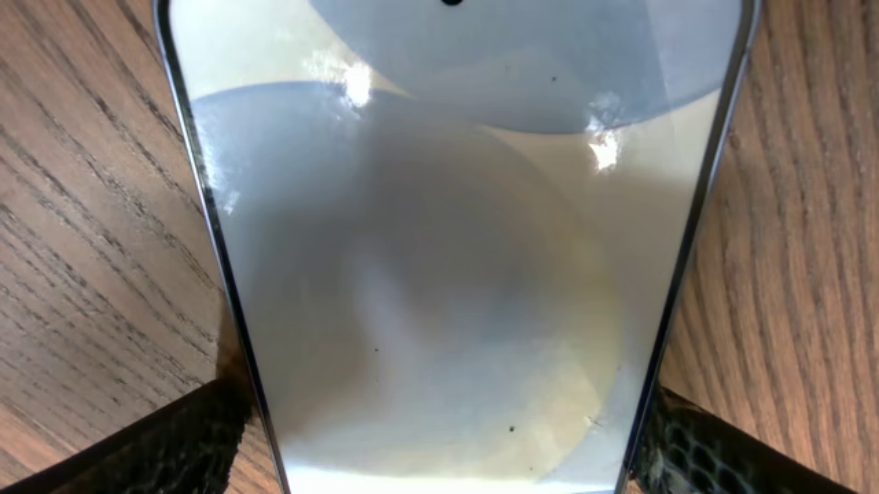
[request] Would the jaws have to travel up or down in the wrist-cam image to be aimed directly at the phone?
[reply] up
